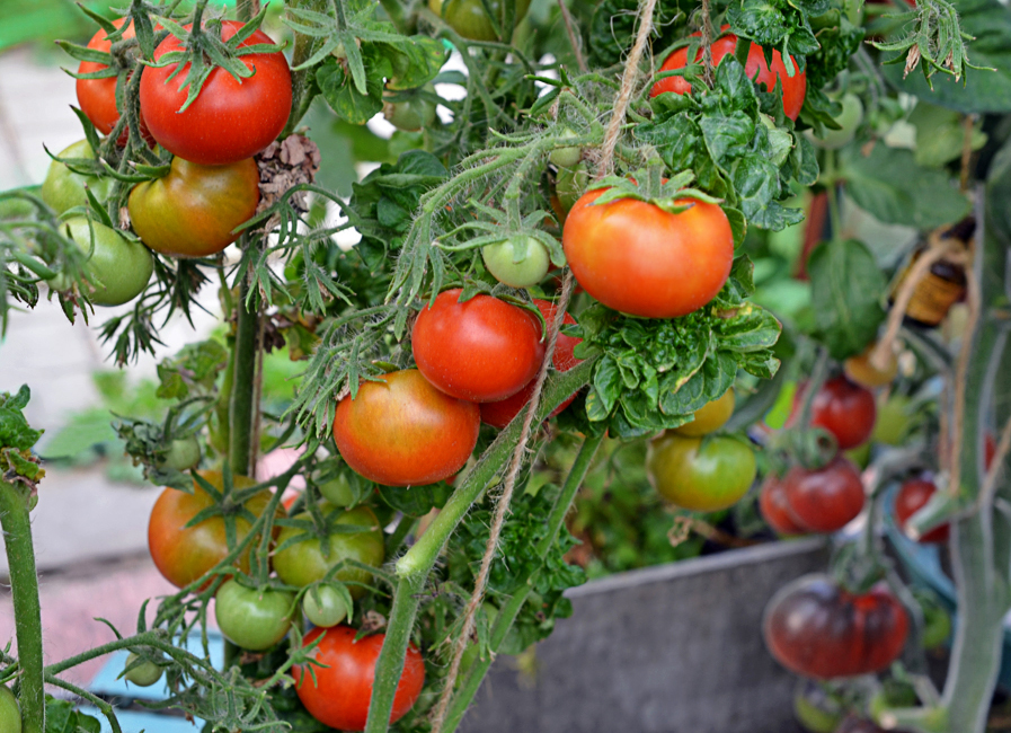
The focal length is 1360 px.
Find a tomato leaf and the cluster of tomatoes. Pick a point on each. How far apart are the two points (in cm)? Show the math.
Tomato leaf: pixel (845, 296), depth ≈ 96.4 cm
Cluster of tomatoes: pixel (193, 170), depth ≈ 61.6 cm
Offset across the image ≈ 38.5 cm
Depth offset = 96.4 - 61.6 = 34.8 cm
Total distance = sqrt(offset across the image^2 + depth offset^2) = sqrt(38.5^2 + 34.8^2) = 51.9 cm
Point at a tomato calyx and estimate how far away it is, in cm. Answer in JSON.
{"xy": [653, 190], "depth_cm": 54.4}
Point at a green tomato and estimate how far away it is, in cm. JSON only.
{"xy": [342, 549], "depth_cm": 69.4}
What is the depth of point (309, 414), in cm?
61.5
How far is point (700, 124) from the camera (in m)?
0.556
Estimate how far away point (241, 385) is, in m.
0.736
